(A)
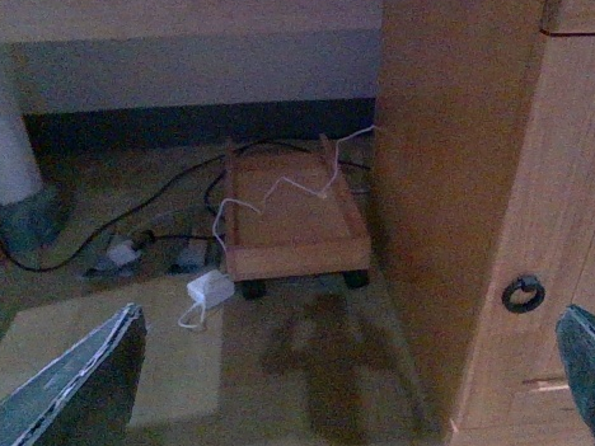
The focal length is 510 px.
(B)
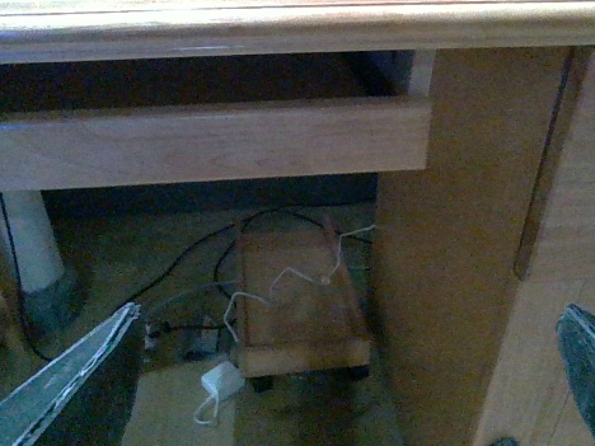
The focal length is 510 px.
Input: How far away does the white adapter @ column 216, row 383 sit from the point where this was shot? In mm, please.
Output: 1080
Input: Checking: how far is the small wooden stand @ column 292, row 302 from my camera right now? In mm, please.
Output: 1207
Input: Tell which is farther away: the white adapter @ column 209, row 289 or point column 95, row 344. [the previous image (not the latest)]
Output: white adapter @ column 209, row 289
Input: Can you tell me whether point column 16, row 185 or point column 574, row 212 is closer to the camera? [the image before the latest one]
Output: point column 574, row 212
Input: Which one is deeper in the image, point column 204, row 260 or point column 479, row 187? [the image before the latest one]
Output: point column 204, row 260
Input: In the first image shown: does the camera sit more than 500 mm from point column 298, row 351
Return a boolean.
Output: True
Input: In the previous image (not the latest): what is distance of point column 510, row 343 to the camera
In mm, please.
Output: 523
